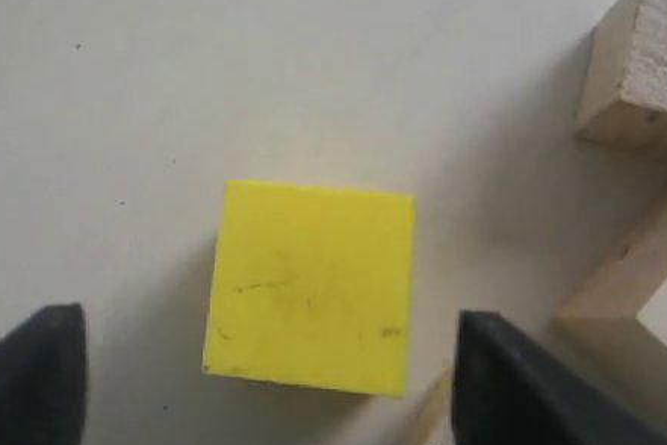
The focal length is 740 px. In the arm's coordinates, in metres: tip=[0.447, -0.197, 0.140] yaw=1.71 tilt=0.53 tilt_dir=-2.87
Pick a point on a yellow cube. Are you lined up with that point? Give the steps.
Yellow cube: at (310, 285)
Spot straight below the gripper: (300, 328)
Offset right in the image ≈ 0.003 m
Offset up in the image ≈ 0.013 m
Image right, in the arm's axes = (cos(yaw), sin(yaw)) = (cos(1.71), sin(1.71)) = (-0.139, 0.990)
Image up, in the arm's axes = (-sin(yaw), cos(yaw)) = (-0.990, -0.139)
Move = offset right * image right + offset up * image up = 0.003 * (-0.139, 0.990) + 0.013 * (-0.990, -0.139) = (-0.013, 0.001) m
New position = tip + move = (0.447, -0.197) + (-0.013, 0.001) = (0.434, -0.196) m
Distance to move = sqrt((-0.013)^2 + 0.001^2) = 0.013 m
Lined up (within 0.02 m)? 0.013 < 0.02, so yes
